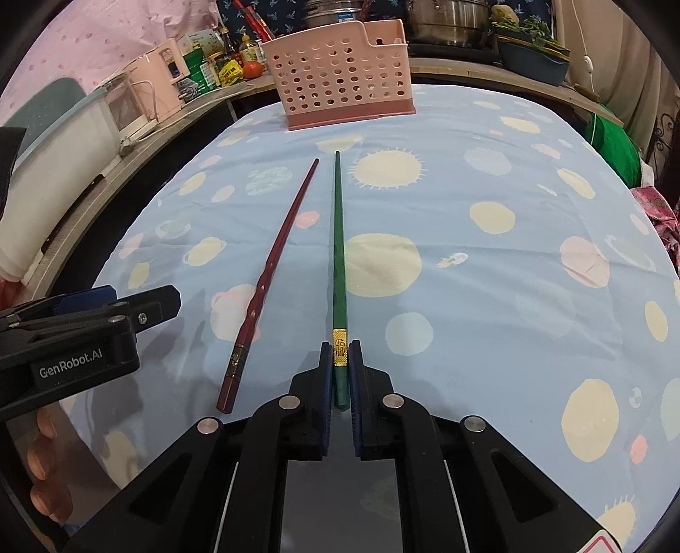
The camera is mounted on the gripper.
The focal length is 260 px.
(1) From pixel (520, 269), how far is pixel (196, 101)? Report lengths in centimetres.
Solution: Around 80.8 cm.
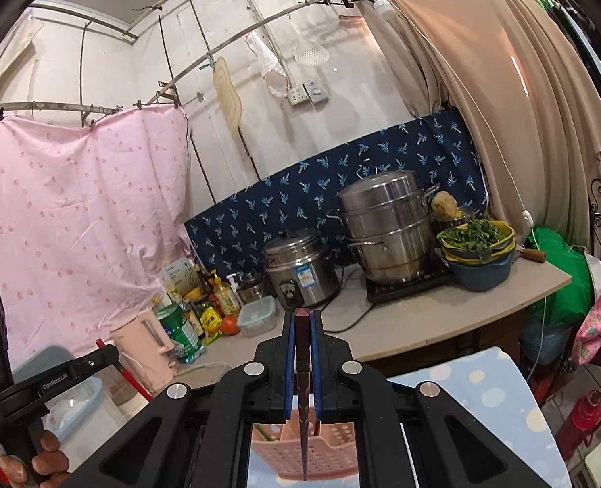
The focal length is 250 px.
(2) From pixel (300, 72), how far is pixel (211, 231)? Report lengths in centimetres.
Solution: Around 92.2 cm.
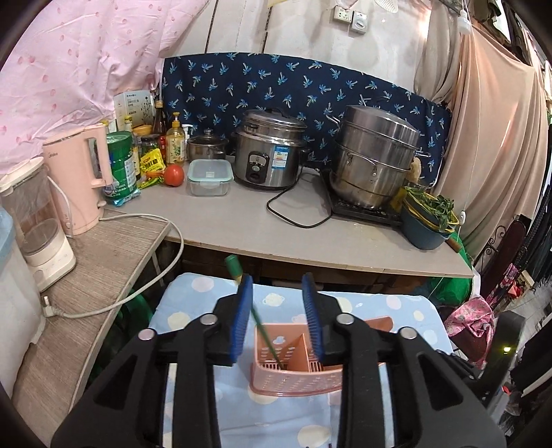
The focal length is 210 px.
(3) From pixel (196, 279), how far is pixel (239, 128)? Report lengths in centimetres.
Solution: Around 52.3 cm.
